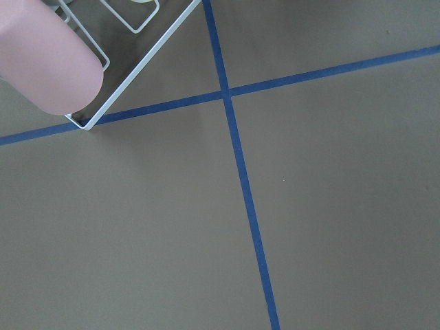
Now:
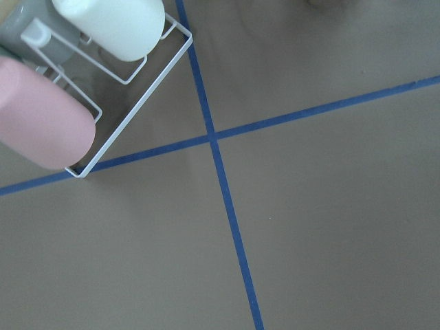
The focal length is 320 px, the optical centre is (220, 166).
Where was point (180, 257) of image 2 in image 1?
[187, 217]
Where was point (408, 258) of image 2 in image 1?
[424, 228]
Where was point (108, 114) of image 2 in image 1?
[116, 66]
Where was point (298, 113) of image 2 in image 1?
[318, 72]
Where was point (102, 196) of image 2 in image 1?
[107, 151]
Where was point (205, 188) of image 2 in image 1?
[216, 147]
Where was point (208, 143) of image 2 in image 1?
[221, 100]
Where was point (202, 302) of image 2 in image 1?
[208, 265]
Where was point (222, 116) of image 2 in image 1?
[237, 72]
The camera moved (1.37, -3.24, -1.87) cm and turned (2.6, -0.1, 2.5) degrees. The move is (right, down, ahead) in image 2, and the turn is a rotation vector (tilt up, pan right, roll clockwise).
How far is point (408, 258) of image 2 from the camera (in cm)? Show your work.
Match in image 1: (424, 228)
Lens distortion: small
With the camera's turn undone = (424, 228) rotated by (-2.6, 0.1, -2.5) degrees = (430, 234)
Disparity in y = 234 − 258 = -24 px
Pixels from centre = 234 − 166 = 68 px
Depth = (focal length × move down − pixels from centre × move ahead) / disparity = (320 × (-3.24) − 68 × (-1.87)) / (-24) = (-1036.8 − (-127.16)) / (-24) = -909.64 / (-24) = 37.9 cm
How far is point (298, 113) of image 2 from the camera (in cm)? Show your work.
Match in image 1: (318, 72)
Lens distortion: small
With the camera's turn undone = (318, 72) rotated by (-2.6, 0.1, -2.5) degrees = (314, 83)
Disparity in y = 83 − 113 = -30 px
Pixels from centre = 83 − 166 = -83 px
Depth = (focal length × move down − pixels from centre × move ahead) / disparity = (320 × (-3.24) − (-83) × (-1.87)) / (-30) = (-1036.8 − 155.21) / (-30) = -1192.01 / (-30) = 39.7 cm
